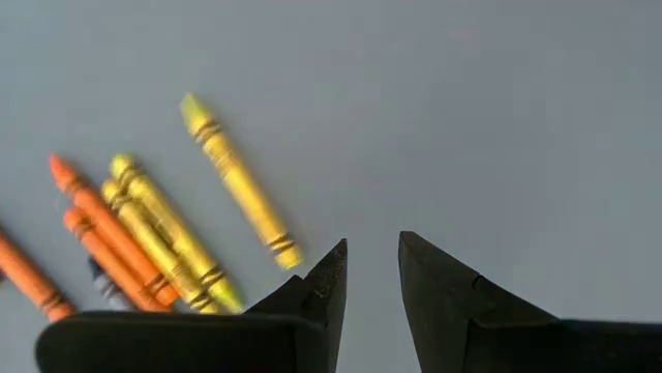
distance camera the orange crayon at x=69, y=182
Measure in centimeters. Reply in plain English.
From the lens, the orange crayon at x=69, y=182 is about 15.8 centimeters away.
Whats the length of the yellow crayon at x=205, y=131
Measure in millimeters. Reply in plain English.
A ruler laid along the yellow crayon at x=205, y=131 would read about 96 millimeters.
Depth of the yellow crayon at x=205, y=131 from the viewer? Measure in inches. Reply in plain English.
In camera coordinates, the yellow crayon at x=205, y=131 has a depth of 6.2 inches.
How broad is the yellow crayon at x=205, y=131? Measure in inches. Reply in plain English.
Width-wise, the yellow crayon at x=205, y=131 comes in at 0.5 inches.
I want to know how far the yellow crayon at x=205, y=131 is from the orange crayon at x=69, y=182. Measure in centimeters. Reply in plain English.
Between the yellow crayon at x=205, y=131 and the orange crayon at x=69, y=182, the distance is 7.0 centimeters.
